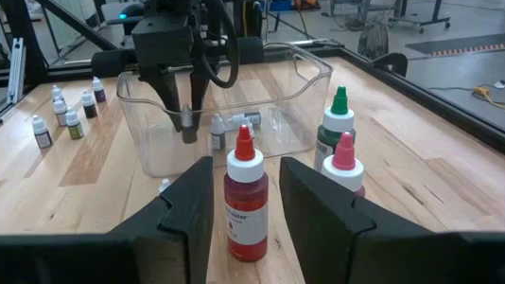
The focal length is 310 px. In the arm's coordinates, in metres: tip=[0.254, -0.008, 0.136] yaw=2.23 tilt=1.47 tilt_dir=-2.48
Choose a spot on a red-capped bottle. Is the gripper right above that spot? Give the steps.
Red-capped bottle: pixel (247, 179)
Spot straight below the gripper: below the picture
Offset right in the picture ≈ 0.010 m
Offset up in the picture ≈ 0.087 m
Picture right, in the arm's axes = (cos(yaw), sin(yaw)) = (cos(2.23), sin(2.23)) = (-0.612, 0.790)
Picture up, in the arm's axes = (-sin(yaw), cos(yaw)) = (-0.790, -0.612)
Move = offset right × picture right + offset up × picture up = 0.010 × (-0.612, 0.790) + 0.087 × (-0.790, -0.612) = (-0.075, -0.045) m
Goal = tip + move = (0.254, -0.008) + (-0.075, -0.045) = (0.179, -0.053) m
Length of the move = √((-0.075)² + (-0.045)²) = 0.087 m
Lined up (within 0.02 m)? 0.087 ≥ 0.02, so no
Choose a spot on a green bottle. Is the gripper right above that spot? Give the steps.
Green bottle: pixel (339, 115)
Spot straight below the gripper: below the picture
Offset right in the picture ≈ 0.101 m
Offset up in the picture ≈ 0.163 m
Picture right, in the arm's axes = (cos(yaw), sin(yaw)) = (cos(2.23), sin(2.23)) = (-0.612, 0.790)
Picture up, in the arm's axes = (-sin(yaw), cos(yaw)) = (-0.790, -0.612)
Move = offset right × picture right + offset up × picture up = 0.101 × (-0.612, 0.790) + 0.163 × (-0.790, -0.612) = (-0.191, -0.020) m
Goal = tip + move = (0.254, -0.008) + (-0.191, -0.020) = (0.063, -0.028) m
Length of the move = √((-0.191)² + (-0.020)²) = 0.192 m
Lined up (within 0.02 m)? 0.192 ≥ 0.02, so no
